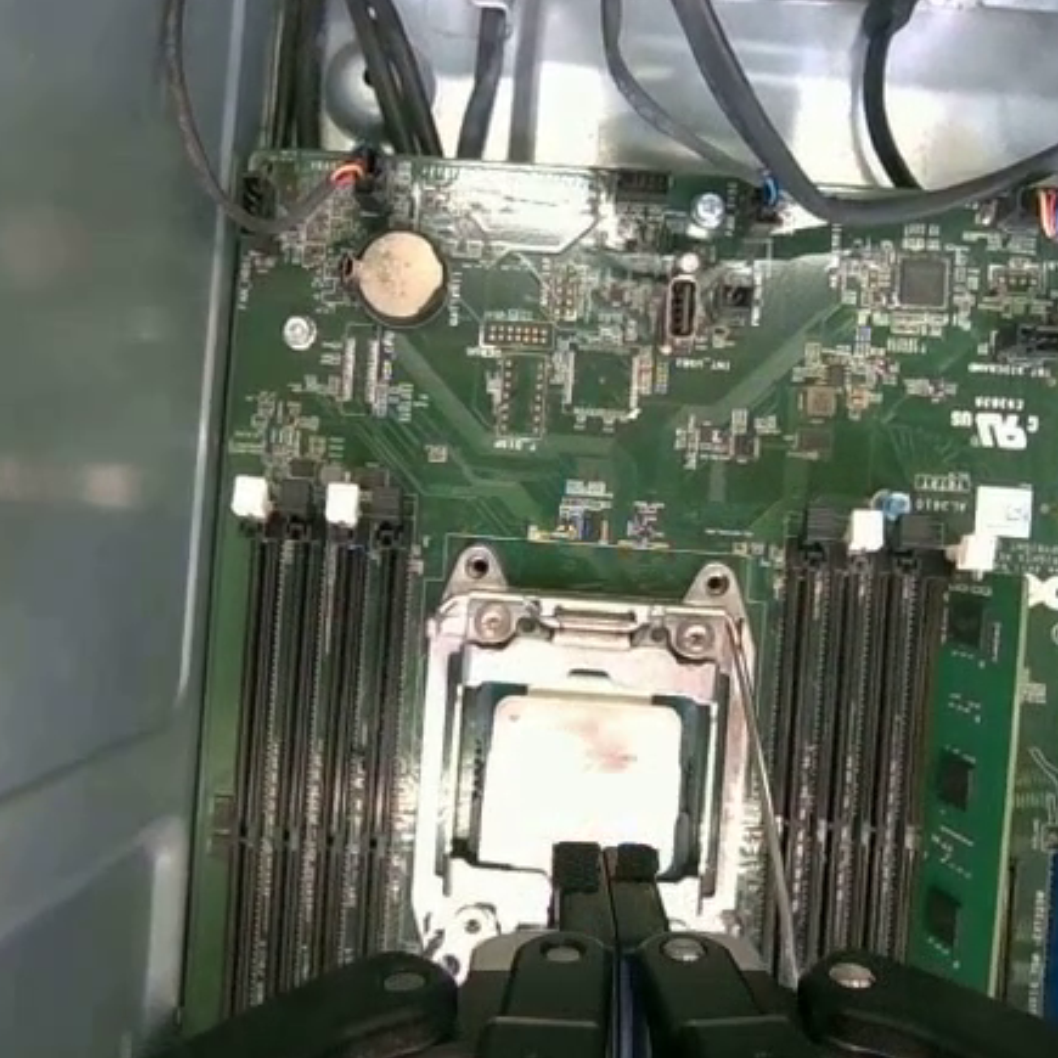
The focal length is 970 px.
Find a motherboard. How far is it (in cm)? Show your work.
Pixel: (648, 494)
Opposite edges: (760, 944), (766, 190)
Apparent span = sqrt((766 - 760)**2 + (944 - 190)**2) = 754 px
True span ~ 17.1 cm
Depth = focal length * true span / apparent span = 970 * 17.1 / 754 = 22.0 cm
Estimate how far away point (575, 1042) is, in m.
0.09
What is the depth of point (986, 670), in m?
0.20
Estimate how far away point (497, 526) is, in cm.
22.7
